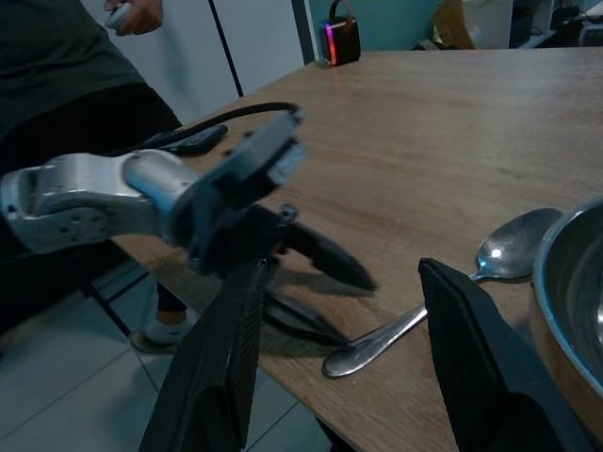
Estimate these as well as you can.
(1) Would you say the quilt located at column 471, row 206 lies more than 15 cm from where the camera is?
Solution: I can't tell, because I don't see any quilt.
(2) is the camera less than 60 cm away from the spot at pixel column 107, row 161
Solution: yes
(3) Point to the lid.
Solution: I don't see the lid anywhere in the frame.
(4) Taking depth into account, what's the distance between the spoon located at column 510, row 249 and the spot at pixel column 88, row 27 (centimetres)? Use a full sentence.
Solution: In the real scene, the spoon located at column 510, row 249 and the spot at pixel column 88, row 27 are separated by 95.9 cm, point to point.
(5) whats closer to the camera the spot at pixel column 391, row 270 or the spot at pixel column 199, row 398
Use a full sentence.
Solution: In the depth comparison of the spot at pixel column 391, row 270 and the spot at pixel column 199, row 398, the closer one is the spot at pixel column 199, row 398.
